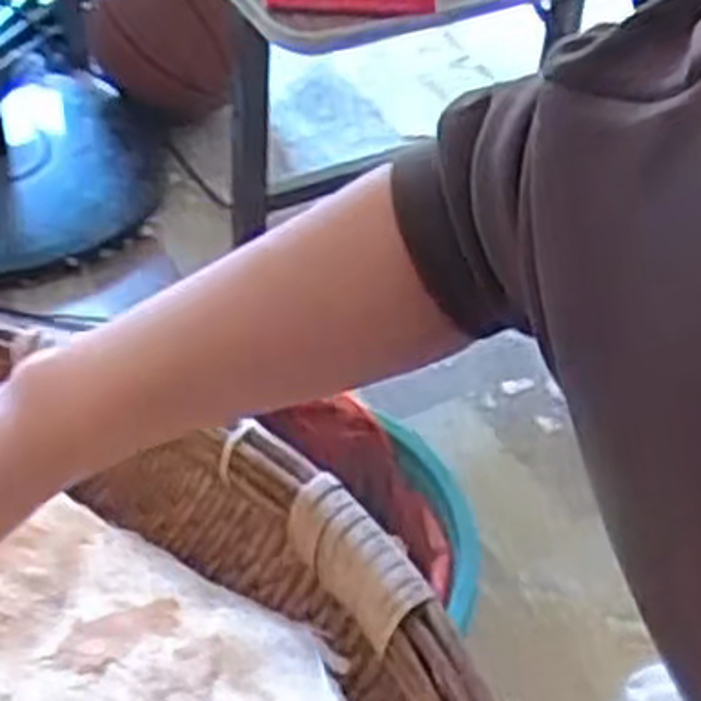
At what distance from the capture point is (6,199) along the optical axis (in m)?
1.301

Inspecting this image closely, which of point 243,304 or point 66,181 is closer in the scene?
point 243,304

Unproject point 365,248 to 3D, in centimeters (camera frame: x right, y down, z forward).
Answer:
(0.6, -4.1, 49.9)

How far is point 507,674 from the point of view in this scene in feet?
3.327

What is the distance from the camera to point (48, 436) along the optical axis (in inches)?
18.70

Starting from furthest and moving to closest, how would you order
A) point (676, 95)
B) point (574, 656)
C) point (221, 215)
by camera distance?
point (221, 215) > point (574, 656) > point (676, 95)

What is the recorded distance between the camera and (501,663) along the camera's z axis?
1022 millimetres

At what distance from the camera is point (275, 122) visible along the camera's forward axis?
4.912 feet

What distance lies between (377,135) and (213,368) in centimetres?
109.7

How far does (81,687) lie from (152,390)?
136 mm

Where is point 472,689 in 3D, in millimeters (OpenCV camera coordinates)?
(49, 137, 502)

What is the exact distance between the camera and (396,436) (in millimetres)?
824

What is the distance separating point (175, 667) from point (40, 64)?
3.494 feet

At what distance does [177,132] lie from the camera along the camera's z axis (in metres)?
1.395

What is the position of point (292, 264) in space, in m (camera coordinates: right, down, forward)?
(-0.023, -0.034, 0.498)

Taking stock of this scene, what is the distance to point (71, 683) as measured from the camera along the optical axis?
525mm

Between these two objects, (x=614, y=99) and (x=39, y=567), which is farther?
(x=39, y=567)

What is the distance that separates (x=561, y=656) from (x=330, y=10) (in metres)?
0.557

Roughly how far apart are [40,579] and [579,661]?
1.936 ft

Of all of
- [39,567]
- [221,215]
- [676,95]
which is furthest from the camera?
[221,215]

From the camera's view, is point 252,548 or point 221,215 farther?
point 221,215

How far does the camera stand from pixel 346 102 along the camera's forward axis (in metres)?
1.514

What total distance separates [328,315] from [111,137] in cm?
95.7
